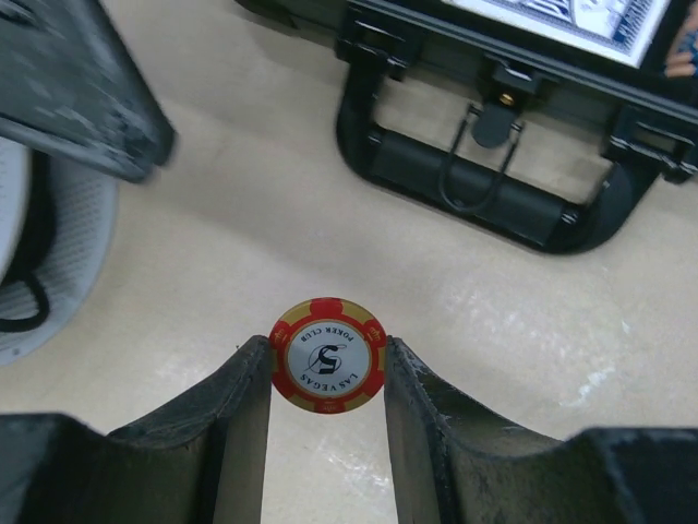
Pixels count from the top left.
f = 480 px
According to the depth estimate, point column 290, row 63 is 254mm from the camera.
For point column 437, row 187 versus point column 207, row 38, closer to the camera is point column 437, row 187.
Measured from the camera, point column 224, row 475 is 71mm away.
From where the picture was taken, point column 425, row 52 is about 209mm away.
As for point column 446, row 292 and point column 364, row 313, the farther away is point column 446, row 292.
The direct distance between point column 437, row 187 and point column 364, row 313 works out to 96mm.
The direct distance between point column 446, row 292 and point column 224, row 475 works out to 179mm.
